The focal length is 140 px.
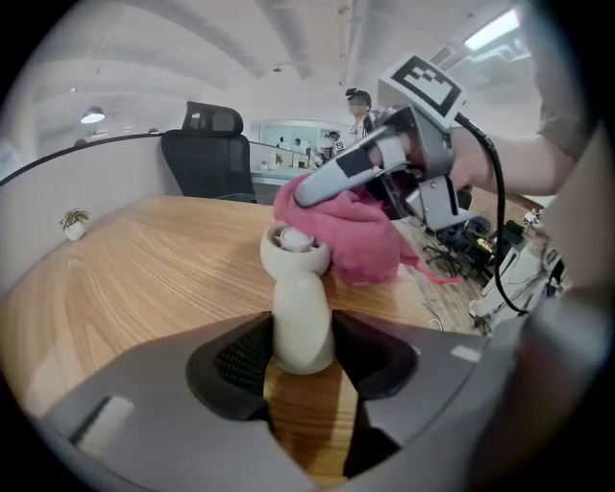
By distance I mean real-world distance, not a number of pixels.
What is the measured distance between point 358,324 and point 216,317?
0.370 ft

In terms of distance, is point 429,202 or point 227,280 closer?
point 429,202

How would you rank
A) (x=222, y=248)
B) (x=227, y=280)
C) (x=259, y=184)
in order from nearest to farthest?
(x=227, y=280), (x=222, y=248), (x=259, y=184)

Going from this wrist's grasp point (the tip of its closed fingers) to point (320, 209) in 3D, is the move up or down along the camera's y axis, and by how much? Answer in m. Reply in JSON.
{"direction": "up", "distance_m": 0.086}

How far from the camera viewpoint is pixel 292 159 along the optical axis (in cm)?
237.6

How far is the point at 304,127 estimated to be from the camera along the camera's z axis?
12.884ft

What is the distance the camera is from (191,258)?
0.162 metres

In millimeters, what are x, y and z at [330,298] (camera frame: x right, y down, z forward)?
(27, 55, 139)

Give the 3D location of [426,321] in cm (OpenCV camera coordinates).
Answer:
(13.0, 8.2, 11.6)

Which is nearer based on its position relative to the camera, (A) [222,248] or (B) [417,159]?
(B) [417,159]

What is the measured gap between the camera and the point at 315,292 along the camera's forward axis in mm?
102

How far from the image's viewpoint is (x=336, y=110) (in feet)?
11.375

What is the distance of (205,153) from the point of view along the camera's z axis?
554mm

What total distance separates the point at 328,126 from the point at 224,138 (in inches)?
181.74

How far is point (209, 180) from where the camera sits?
0.605 m

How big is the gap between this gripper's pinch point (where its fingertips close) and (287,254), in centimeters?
5.1

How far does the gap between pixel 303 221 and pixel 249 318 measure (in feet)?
0.330

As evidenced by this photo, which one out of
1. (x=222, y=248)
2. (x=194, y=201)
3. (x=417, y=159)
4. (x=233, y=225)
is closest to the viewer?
(x=417, y=159)

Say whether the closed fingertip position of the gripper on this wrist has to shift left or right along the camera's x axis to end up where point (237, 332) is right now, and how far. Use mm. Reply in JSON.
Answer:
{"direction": "left", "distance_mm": 39}

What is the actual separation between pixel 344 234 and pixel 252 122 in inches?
233.99

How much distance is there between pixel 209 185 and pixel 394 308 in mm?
819

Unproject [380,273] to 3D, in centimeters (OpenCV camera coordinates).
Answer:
(8.2, 3.2, 14.3)

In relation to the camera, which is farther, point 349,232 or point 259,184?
point 259,184

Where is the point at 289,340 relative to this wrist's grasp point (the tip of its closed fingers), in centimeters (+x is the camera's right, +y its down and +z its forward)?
(-1.7, 0.9, -2.7)

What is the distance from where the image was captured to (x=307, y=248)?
13.2 cm

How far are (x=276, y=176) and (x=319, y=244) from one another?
0.979 m

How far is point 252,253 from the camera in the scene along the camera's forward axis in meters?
0.188
